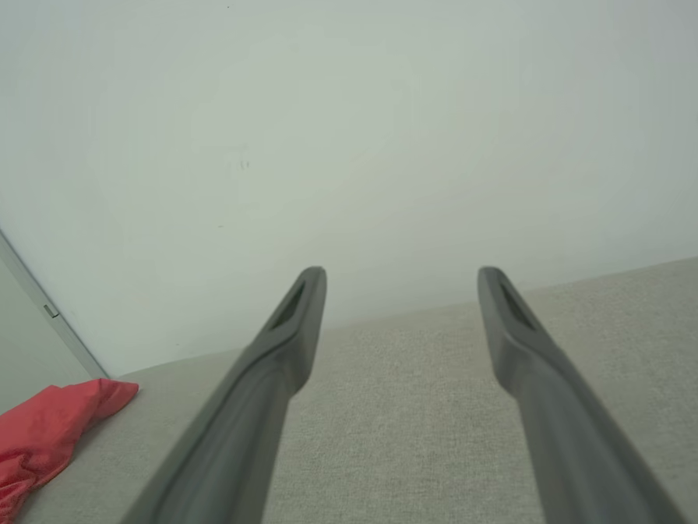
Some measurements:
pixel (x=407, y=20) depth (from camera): 52.2 centimetres.
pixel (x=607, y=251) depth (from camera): 56.7 centimetres.
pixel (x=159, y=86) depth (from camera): 66.9 centimetres.
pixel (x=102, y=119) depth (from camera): 72.4 centimetres.
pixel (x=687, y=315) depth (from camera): 30.2 centimetres.
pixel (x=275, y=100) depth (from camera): 62.2 centimetres.
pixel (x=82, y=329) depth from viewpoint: 98.1 centimetres.
